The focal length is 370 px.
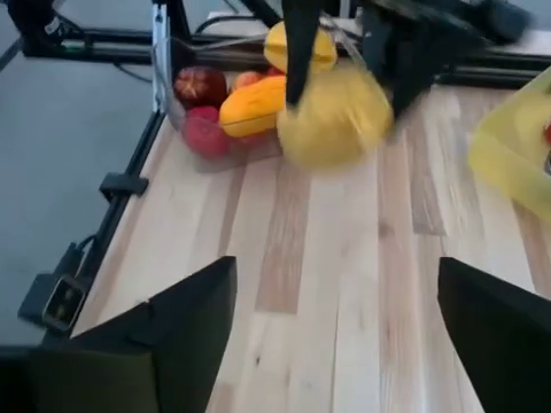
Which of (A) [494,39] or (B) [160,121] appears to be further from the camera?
(B) [160,121]

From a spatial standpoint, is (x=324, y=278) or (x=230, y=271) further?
(x=324, y=278)

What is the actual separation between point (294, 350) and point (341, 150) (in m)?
0.236

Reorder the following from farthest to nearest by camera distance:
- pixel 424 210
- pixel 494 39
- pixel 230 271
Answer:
pixel 424 210 > pixel 494 39 > pixel 230 271

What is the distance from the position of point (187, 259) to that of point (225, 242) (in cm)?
4.8

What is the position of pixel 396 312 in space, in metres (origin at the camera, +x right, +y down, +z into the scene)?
(0.131, 0.114, 0.392)

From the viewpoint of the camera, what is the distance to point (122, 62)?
2.201 feet

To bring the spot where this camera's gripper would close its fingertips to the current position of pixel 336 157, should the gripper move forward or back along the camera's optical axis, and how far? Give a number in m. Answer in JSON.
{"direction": "forward", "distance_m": 0.121}

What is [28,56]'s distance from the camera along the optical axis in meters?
0.676

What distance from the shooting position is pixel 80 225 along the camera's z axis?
149.5 centimetres

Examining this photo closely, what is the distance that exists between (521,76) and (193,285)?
69.4 cm

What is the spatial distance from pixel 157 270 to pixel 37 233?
1307 mm

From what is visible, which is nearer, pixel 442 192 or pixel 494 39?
pixel 494 39

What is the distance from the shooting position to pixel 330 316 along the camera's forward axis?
0.394 metres

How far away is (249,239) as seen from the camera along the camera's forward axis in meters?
0.453

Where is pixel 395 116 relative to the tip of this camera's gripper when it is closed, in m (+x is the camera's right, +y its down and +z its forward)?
(0.060, -0.078, 0.129)

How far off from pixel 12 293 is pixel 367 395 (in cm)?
142.5

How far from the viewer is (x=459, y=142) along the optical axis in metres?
0.524

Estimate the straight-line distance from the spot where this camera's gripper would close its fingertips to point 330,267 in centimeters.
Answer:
32.6

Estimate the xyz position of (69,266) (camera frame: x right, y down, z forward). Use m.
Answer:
(-0.216, 0.063, 0.406)

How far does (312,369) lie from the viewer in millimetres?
365

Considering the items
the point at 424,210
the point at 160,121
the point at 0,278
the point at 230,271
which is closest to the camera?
the point at 230,271

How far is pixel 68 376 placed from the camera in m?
0.044

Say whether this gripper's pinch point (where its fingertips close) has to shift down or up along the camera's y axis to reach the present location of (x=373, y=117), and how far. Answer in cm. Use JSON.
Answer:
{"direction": "up", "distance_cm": 7.3}

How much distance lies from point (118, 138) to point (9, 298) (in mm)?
777

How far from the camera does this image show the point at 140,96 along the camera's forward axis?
190.5cm

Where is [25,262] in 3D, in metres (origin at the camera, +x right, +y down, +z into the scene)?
(-0.909, 0.204, 1.421)
